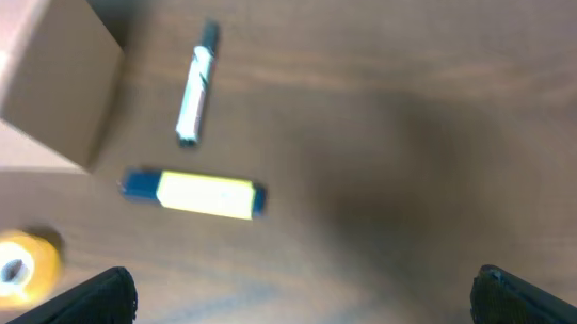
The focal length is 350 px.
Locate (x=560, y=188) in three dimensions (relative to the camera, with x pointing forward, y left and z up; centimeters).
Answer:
(27.8, -22.7, -2.2)

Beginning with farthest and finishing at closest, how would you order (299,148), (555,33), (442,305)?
1. (555,33)
2. (299,148)
3. (442,305)

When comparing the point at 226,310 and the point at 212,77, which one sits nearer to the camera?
the point at 226,310

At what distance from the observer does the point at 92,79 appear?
31.1 cm

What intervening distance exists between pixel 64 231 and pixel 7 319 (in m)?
0.073

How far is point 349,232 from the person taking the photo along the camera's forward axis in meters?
0.276

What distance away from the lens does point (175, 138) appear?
31.9cm

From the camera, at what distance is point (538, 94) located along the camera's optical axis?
312 millimetres

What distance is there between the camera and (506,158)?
29.1 centimetres

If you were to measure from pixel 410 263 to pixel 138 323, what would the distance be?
8.39 inches

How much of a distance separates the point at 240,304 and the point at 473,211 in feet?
0.655

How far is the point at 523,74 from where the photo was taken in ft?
1.051

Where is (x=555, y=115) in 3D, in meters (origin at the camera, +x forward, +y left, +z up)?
(0.302, -0.241, 0.042)

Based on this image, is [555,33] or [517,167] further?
[555,33]

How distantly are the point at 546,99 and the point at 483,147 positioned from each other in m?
0.082

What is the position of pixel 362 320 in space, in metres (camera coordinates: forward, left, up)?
(0.252, -0.055, -0.118)

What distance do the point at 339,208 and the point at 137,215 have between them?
17.0cm

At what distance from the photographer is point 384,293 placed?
0.258 meters

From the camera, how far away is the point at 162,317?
0.263m

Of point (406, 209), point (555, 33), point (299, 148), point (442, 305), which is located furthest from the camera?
point (555, 33)

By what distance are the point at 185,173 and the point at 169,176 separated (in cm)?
1.6

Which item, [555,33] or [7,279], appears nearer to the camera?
[7,279]

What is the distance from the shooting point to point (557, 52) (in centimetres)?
32.7
